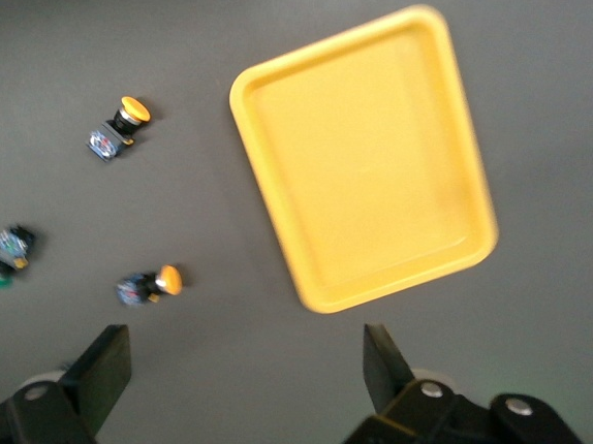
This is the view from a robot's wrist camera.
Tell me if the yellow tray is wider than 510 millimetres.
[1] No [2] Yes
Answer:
1
